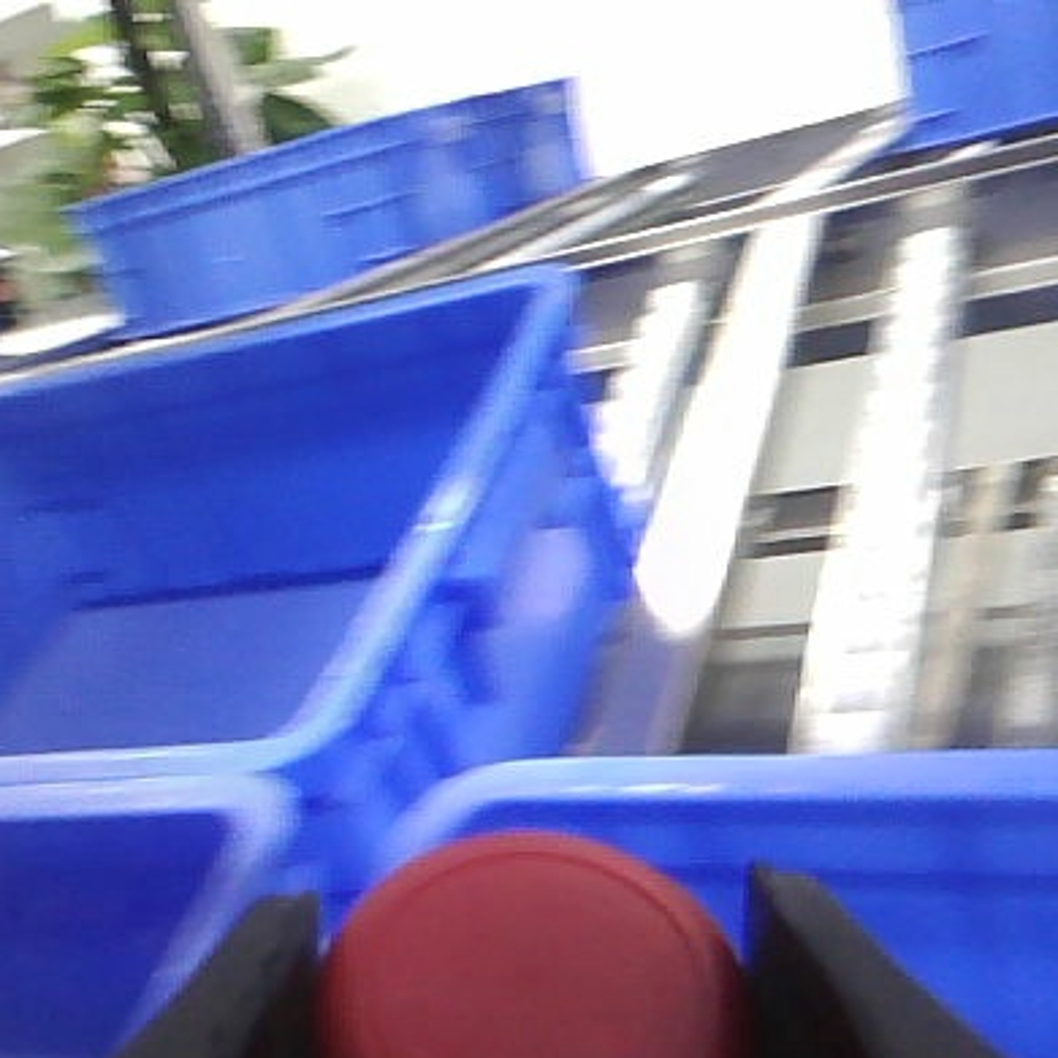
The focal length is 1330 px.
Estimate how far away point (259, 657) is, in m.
0.772
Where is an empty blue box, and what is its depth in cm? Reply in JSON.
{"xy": [1005, 782], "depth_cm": 31.9}
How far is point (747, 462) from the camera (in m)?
0.742
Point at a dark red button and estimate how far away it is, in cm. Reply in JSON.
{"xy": [535, 1018], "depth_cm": 9.6}
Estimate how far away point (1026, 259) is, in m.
0.909
